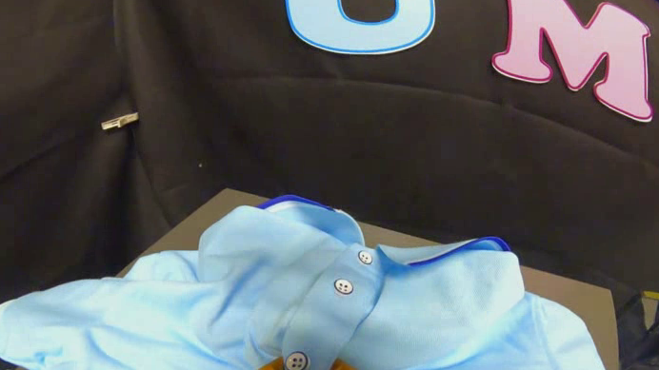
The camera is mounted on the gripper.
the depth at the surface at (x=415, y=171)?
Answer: 66.5 centimetres
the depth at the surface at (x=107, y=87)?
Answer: 68.2 centimetres
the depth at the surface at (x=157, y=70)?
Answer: 71.9 centimetres
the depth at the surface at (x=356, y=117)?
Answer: 65.1 centimetres
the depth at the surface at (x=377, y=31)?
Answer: 53.8 centimetres
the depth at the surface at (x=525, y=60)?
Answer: 45.6 centimetres
